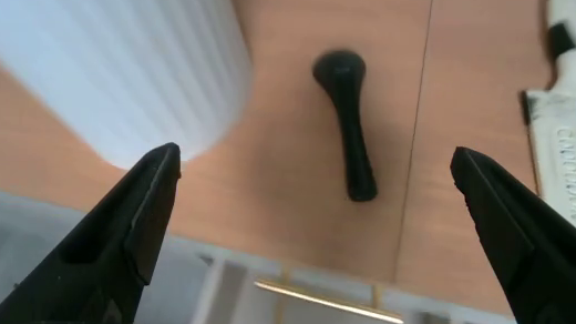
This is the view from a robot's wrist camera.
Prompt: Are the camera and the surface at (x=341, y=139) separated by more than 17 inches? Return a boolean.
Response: False

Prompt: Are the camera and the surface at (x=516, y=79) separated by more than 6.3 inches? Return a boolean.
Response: True

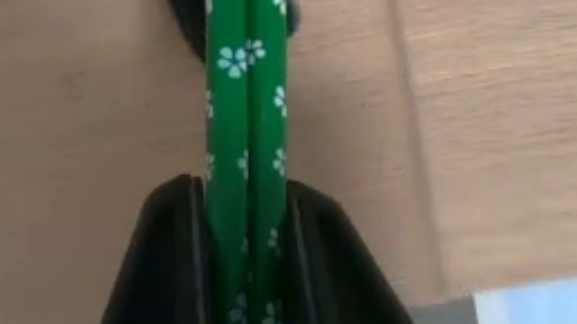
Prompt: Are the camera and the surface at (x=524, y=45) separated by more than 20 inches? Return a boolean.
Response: False

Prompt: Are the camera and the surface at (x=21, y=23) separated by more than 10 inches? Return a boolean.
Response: False

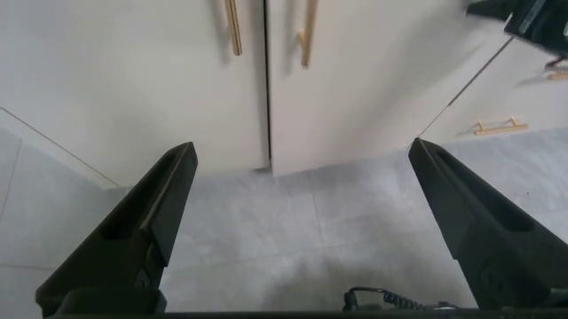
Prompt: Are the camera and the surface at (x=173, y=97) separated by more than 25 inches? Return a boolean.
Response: False

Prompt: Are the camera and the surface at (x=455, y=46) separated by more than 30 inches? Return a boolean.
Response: False

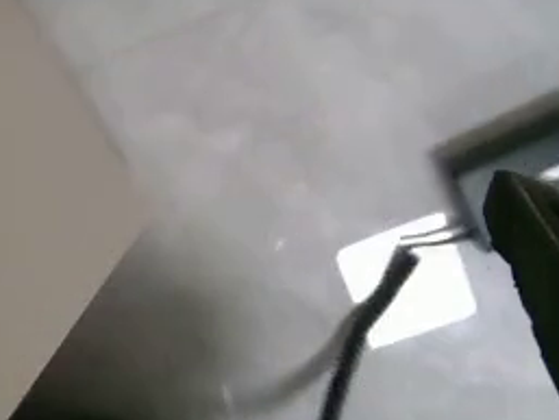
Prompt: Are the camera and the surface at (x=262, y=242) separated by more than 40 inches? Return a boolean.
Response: False

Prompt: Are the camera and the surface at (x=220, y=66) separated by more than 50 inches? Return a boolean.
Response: False

